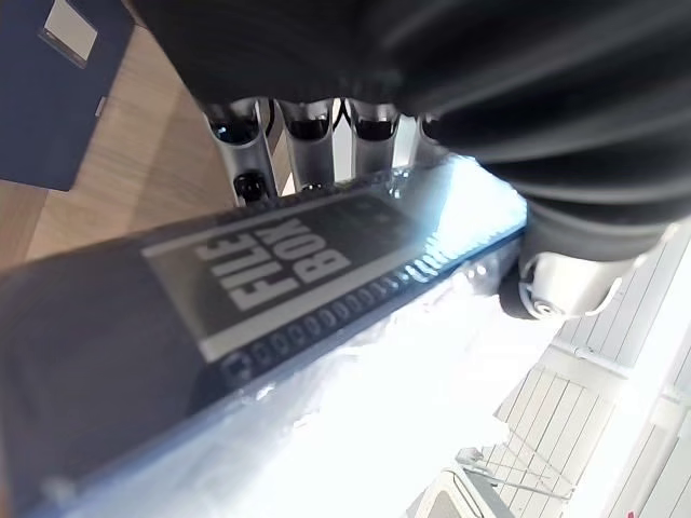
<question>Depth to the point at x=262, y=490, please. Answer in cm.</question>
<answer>7.1 cm</answer>
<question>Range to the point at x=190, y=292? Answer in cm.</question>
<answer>6.9 cm</answer>
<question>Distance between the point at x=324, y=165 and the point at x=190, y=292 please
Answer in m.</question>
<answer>0.075 m</answer>
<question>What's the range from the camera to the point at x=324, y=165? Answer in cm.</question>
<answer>12.4 cm</answer>
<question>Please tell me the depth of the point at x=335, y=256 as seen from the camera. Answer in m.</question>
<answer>0.081 m</answer>
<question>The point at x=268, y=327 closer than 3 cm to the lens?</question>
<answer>no</answer>
